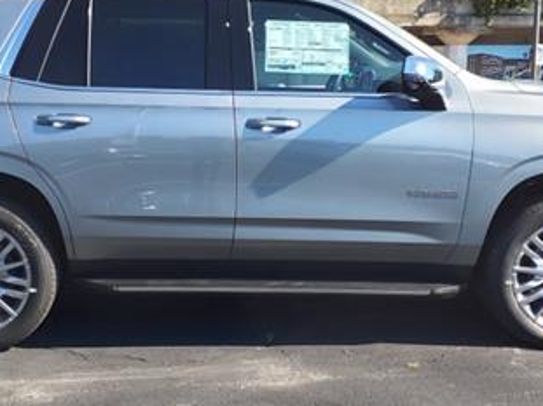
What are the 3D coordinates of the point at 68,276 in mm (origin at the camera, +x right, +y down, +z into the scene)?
(-1142, 413, 4878)

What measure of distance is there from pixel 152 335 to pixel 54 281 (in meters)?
0.71

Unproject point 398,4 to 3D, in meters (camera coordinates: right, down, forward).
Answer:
(4.92, -7.71, 34.02)

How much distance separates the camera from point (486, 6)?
33.6 meters

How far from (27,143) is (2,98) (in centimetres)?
29

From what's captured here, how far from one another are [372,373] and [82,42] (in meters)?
2.36

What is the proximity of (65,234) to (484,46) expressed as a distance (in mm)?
31062

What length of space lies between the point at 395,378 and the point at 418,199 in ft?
3.13

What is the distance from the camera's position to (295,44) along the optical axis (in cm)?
479

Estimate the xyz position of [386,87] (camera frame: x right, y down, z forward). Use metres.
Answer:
(0.62, -0.63, 4.77)

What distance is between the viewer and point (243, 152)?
461 cm

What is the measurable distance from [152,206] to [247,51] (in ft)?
3.24

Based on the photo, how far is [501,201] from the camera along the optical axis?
4.80 metres

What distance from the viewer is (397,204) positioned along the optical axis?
4.71 metres

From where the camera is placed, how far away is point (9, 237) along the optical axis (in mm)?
4711

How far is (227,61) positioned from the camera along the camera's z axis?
15.5ft

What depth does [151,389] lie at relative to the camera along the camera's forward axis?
4.32 m

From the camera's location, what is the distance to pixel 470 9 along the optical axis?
34.0 m
